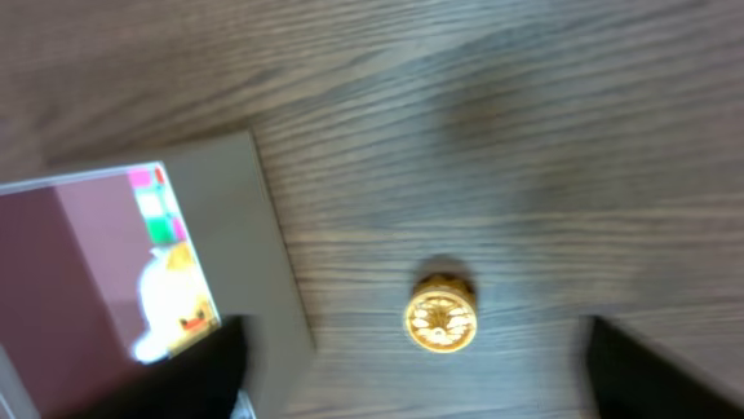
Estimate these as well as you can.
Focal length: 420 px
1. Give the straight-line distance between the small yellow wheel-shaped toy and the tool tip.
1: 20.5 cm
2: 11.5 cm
1: 20.5 cm
